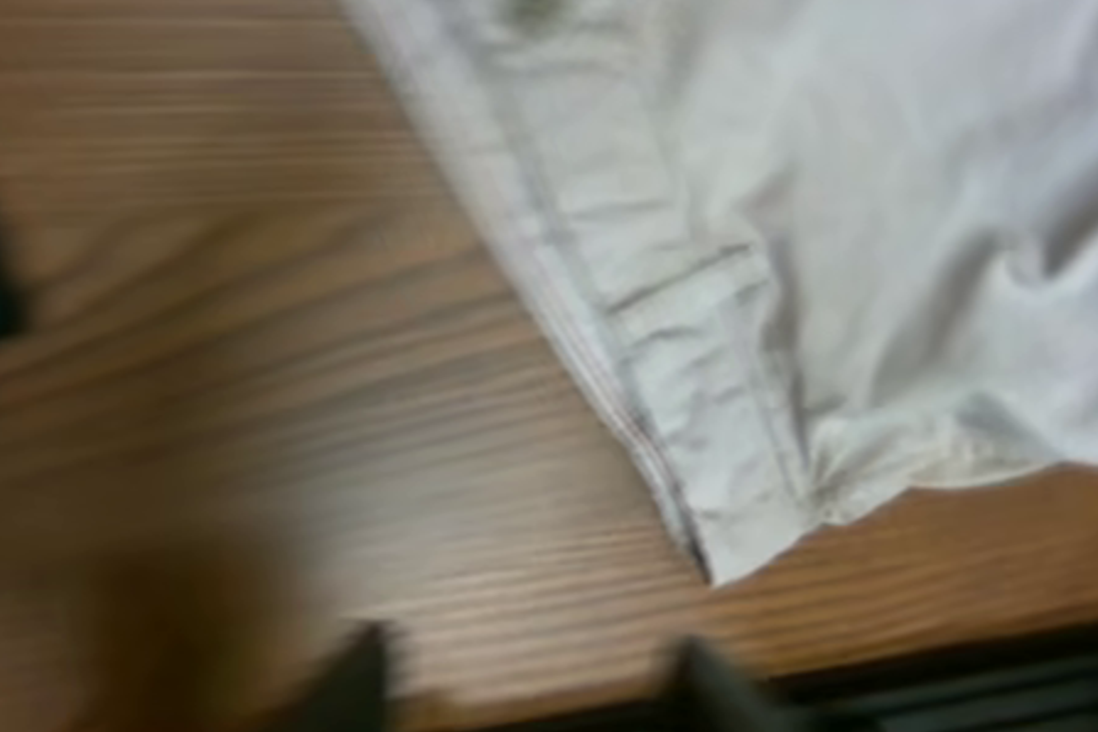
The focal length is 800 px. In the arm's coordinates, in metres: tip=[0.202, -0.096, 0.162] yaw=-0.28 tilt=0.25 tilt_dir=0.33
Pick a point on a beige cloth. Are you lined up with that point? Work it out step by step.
Beige cloth: at (885, 180)
Spot straight below the gripper: (422, 317)
Gap right in the image ≈ 0.161 m
Gap up in the image ≈ 0.043 m
Image right, in the arm's axes = (cos(yaw), sin(yaw)) = (cos(-0.28), sin(-0.28)) = (0.961, -0.276)
Image up, in the arm's axes = (-sin(yaw), cos(yaw)) = (0.276, 0.961)
Move = gap right × image right + gap up × image up = 0.161 × (0.961, -0.276) + 0.043 × (0.276, 0.961) = (0.167, -0.003) m
Goal = tip + move = (0.202, -0.096) + (0.167, -0.003) = (0.369, -0.099) m
Length of the move = √(0.167² + (-0.003)²) = 0.167 m
Lined up (within 0.02 m)? 0.167 ≥ 0.02, so no
